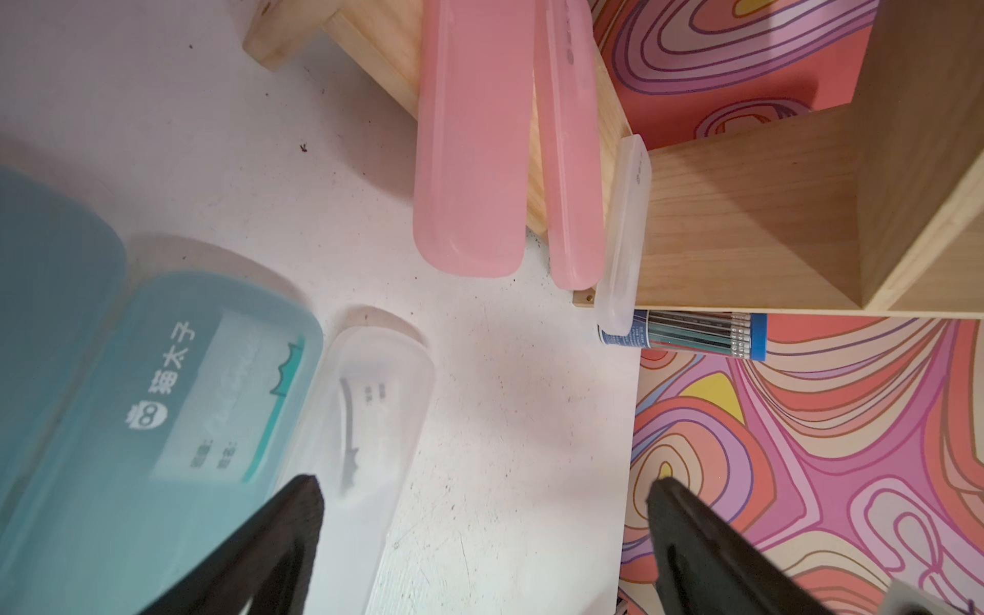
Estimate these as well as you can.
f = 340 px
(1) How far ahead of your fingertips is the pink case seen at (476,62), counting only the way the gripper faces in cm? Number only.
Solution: 14.4
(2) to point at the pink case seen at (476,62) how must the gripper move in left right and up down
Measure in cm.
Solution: 0.9 to the left, 11.1 up
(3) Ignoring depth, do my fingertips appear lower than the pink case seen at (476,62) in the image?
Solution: yes
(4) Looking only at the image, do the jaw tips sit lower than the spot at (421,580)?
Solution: no
